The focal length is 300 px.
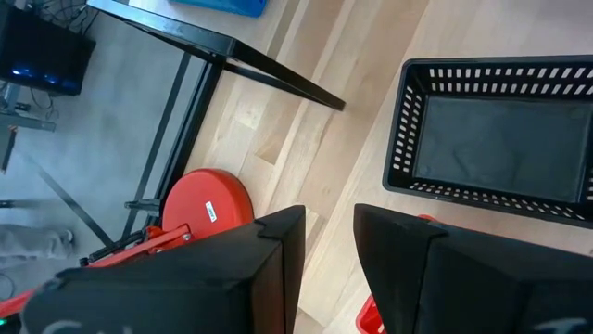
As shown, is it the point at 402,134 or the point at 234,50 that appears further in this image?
the point at 402,134

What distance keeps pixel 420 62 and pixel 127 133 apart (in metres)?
2.100

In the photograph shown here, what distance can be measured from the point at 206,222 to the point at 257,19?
258 mm

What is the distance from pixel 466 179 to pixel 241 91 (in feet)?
0.957

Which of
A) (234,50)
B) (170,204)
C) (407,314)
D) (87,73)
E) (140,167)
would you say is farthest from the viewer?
(87,73)

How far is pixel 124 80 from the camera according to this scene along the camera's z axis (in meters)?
2.013

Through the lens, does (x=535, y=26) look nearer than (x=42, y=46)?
Yes

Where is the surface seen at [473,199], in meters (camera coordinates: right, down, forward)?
(0.135, 0.023, 0.230)

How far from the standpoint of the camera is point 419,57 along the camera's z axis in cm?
30.2

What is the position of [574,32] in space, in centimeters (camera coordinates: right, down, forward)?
(23.4, -11.7, 25.4)

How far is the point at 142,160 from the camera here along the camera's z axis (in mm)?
1859

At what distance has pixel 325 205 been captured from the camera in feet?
1.100

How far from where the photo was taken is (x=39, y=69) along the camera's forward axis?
203.4cm

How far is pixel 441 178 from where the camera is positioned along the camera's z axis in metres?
0.281

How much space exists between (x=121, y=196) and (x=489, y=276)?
221.5 centimetres

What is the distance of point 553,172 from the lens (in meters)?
0.242

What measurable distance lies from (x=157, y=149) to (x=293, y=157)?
5.488 feet

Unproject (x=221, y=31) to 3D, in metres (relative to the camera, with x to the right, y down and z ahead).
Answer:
(-0.060, -0.107, 0.231)

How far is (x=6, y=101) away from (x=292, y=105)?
3.073m

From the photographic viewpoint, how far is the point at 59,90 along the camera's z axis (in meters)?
2.178

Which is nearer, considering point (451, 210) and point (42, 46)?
point (451, 210)

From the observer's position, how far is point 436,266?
2.30 inches

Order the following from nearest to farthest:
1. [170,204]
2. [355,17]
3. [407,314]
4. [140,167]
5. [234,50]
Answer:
[407,314]
[234,50]
[355,17]
[170,204]
[140,167]
